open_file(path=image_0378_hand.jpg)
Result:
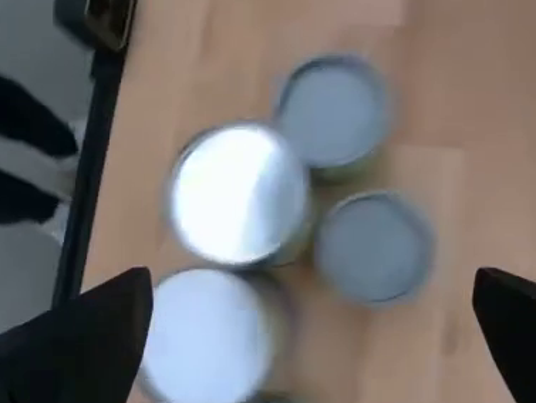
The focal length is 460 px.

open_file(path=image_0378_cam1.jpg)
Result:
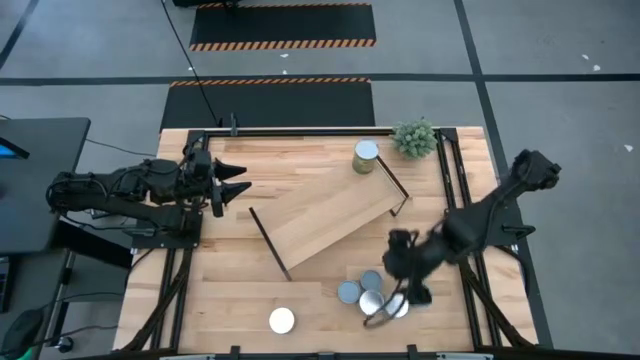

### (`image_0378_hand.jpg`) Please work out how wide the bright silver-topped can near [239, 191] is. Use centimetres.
~6.6 centimeters

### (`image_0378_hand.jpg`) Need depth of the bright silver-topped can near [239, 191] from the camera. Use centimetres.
~21.5 centimeters

